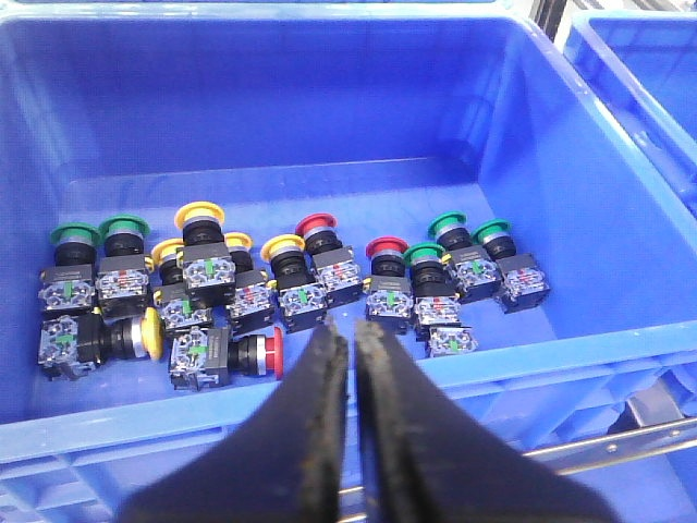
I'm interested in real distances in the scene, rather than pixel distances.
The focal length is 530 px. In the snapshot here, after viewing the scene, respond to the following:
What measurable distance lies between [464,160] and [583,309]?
0.713ft

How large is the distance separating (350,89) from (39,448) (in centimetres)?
37.1

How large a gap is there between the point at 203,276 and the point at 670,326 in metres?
0.288

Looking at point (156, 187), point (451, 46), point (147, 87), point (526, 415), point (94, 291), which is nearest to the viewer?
point (526, 415)

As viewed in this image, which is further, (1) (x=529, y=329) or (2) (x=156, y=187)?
(2) (x=156, y=187)

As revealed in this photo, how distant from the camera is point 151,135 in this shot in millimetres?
478

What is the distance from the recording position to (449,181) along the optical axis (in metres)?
0.554

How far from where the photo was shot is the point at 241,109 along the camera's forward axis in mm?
475

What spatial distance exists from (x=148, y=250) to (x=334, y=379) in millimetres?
404

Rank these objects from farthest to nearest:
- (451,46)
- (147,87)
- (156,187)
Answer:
(156,187), (451,46), (147,87)

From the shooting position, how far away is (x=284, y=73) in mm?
455

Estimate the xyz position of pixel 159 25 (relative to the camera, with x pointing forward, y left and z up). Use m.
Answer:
(0.403, 0.142, 0.158)

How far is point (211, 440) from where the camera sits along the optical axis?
23.4 centimetres

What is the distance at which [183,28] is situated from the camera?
1.337ft

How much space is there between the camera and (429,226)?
48.0cm

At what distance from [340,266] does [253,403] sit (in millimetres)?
221

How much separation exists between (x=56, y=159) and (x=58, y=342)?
17.9 centimetres

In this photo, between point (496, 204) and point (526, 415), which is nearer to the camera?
point (526, 415)

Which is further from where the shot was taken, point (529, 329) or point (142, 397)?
point (529, 329)

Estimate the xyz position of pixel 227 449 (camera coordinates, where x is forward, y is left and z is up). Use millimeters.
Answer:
(64, 15, -25)

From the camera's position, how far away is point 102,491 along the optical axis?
10.14 inches

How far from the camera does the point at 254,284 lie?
0.415 metres

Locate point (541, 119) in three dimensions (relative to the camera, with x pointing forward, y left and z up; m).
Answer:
(0.439, -0.157, 0.096)
